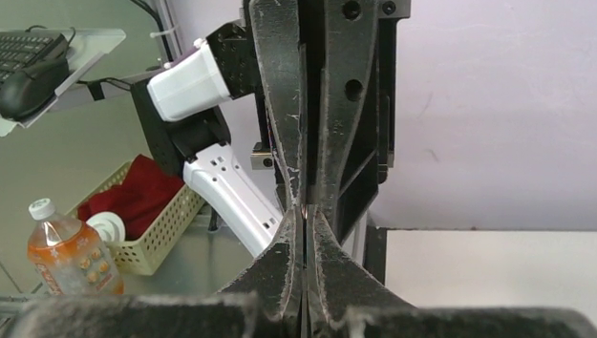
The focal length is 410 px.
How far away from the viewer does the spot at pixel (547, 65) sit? 59.6 centimetres.
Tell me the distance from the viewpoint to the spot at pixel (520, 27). 57.8 centimetres.
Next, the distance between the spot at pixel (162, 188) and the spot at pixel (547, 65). 73.3 centimetres.
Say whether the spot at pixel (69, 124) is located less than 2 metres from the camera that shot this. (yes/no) Yes.
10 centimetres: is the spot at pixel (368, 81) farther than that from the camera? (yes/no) Yes.
